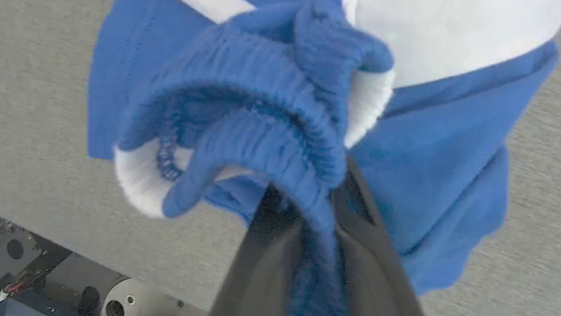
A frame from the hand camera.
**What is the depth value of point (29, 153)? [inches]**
9.5

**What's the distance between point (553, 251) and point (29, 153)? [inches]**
10.9

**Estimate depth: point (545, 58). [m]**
0.155

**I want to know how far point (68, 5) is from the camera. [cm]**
20.8

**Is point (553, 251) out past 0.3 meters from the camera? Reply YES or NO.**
NO

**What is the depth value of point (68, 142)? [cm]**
23.1

